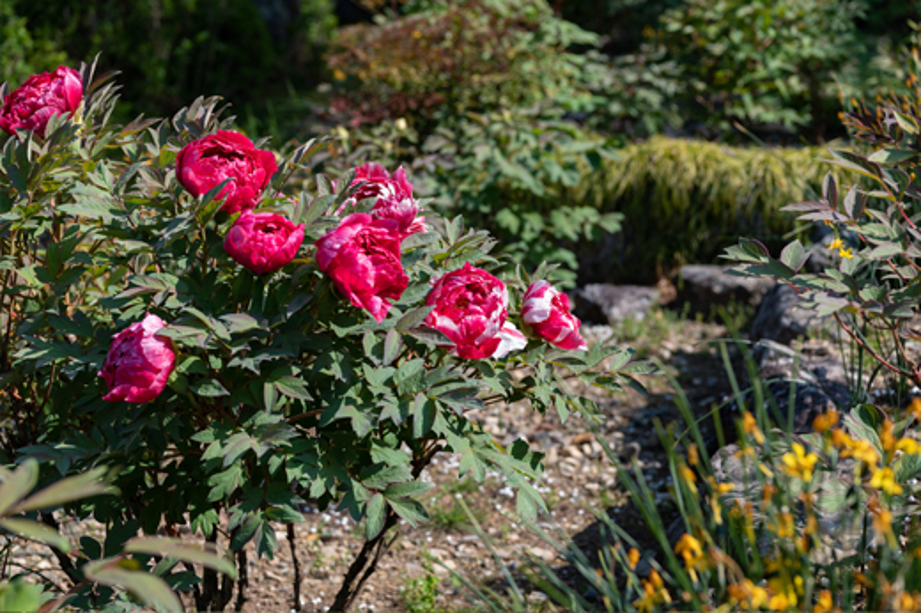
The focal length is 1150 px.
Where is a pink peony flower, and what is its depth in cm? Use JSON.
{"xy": [363, 261], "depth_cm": 160.3}
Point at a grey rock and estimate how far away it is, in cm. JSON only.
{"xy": [718, 287], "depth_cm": 354.6}
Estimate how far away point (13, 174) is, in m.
1.742
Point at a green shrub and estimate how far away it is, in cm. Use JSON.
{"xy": [696, 199], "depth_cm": 375.2}
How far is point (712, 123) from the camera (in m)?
4.639
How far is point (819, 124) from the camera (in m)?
4.814
